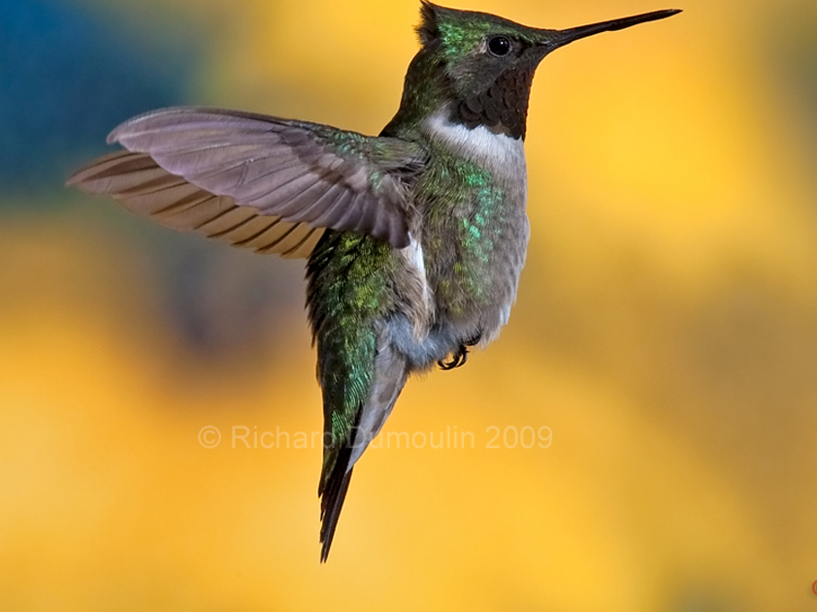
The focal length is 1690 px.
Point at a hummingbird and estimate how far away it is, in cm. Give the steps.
Position in the image: (366, 214)
Endpoints: (175, 228), (674, 10)
Apparent size = sqrt((674 - 175)^2 + (228 - 10)^2) = 545 px
Real size: about 6.6 cm
Depth = focal length * real size / apparent size = 1690 * 6.6 / 545 = 20.5 cm
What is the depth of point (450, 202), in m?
0.204
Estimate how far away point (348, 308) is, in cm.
21.1
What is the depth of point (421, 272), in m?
0.206
